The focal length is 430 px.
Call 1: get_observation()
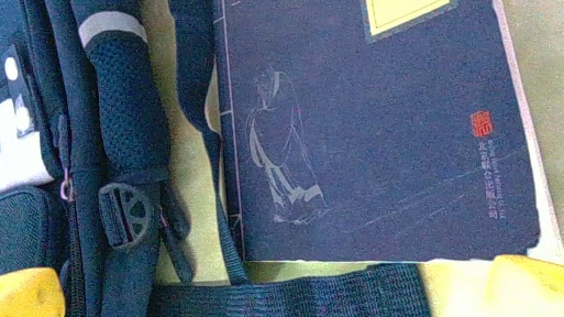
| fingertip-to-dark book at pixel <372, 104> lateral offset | 3.7 centimeters right |
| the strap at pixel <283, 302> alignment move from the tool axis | 0.6 centimeters right; 6.2 centimeters down |
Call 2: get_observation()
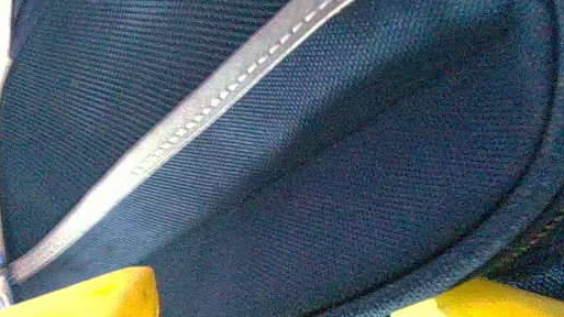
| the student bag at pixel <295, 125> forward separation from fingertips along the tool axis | 2.3 centimeters |
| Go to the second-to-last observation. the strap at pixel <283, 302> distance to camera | 16.4 centimeters |
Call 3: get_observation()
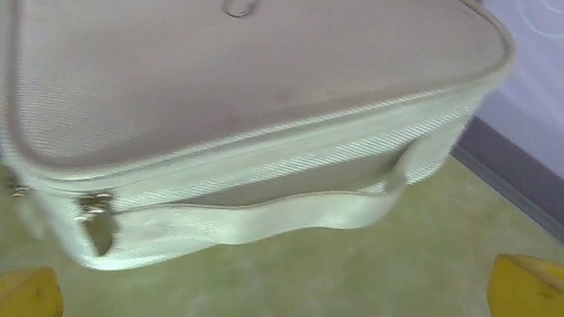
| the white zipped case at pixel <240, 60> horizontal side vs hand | left |
